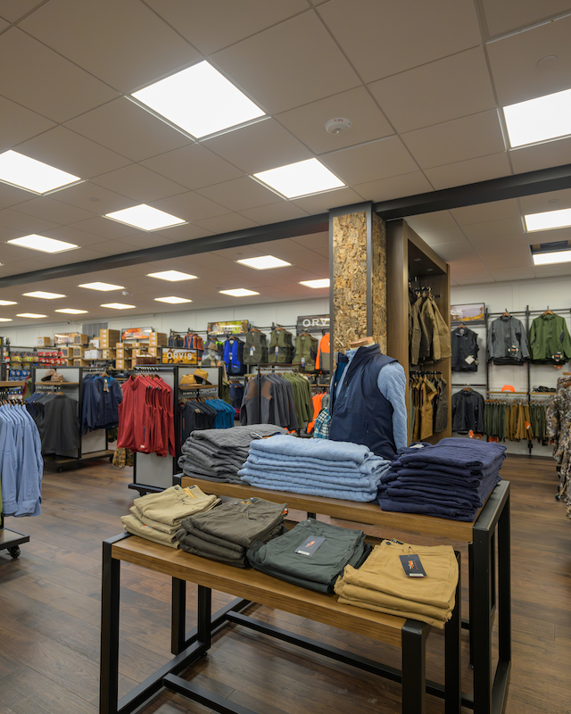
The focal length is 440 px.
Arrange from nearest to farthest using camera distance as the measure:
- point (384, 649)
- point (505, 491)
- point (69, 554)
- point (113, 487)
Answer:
point (505, 491) → point (384, 649) → point (69, 554) → point (113, 487)

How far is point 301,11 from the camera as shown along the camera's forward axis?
2137 millimetres

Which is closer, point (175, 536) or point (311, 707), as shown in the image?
point (175, 536)

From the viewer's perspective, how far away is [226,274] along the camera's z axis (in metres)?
7.51

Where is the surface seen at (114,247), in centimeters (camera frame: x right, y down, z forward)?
(-241, -154, 621)

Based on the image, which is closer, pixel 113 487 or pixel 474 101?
pixel 474 101

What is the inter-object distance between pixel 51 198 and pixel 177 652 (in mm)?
4241

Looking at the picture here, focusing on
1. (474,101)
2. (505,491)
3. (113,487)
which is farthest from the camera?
(113,487)

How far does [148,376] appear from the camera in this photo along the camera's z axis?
5.25 meters

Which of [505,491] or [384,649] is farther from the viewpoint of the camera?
[384,649]

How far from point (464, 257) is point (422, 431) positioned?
8.73ft

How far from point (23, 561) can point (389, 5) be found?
14.1 feet

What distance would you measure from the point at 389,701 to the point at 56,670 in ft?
5.13

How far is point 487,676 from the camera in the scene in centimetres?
142

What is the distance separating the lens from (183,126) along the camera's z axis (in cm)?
310

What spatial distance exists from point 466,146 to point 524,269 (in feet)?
15.0

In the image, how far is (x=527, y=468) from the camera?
6.88m

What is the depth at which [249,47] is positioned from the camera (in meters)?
2.37

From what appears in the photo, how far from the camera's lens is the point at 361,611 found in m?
1.18

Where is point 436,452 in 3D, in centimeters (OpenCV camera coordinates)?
(55, 35, 159)

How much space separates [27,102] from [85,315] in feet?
37.2

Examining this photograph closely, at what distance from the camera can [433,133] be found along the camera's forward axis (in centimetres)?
321

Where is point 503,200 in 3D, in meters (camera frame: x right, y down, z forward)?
(2.13, -1.53, 4.31)
